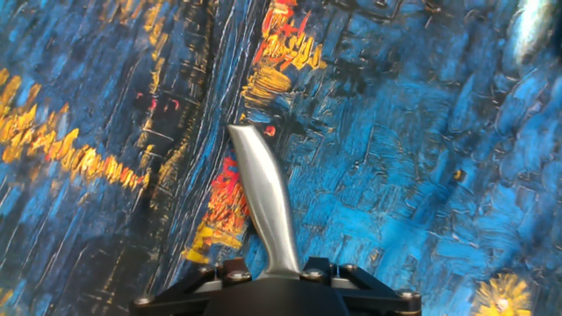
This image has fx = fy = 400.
<question>Where along the depth axis is the knife at <262, 197>, counting from the camera (m)?</question>
<answer>0.290 metres</answer>
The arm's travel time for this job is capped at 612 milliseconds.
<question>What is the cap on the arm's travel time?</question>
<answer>612 milliseconds</answer>
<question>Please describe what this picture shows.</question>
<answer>A curved silver metal piece rises from black gripper parts in front of a surface covered in blue, yellow and red brushstrokes.</answer>
<question>How distant is the spot at pixel <132, 169> from the spot at pixel <304, 162> (m)?</question>
<answer>0.132 metres</answer>
<question>Give me the direct distance from the spot at pixel <116, 243> to the spot at pixel <342, 245>. Give it in m.</question>
<answer>0.172 metres</answer>
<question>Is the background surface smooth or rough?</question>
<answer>It looks rough, with raised strokes and ridges.</answer>
<question>What's the spatial distance between the spot at pixel <51, 75> and the knife at <262, 197> (m)?</question>
<answer>0.188 metres</answer>
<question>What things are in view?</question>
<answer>Curved silver metal piece, black gripper parts, painted surface</answer>
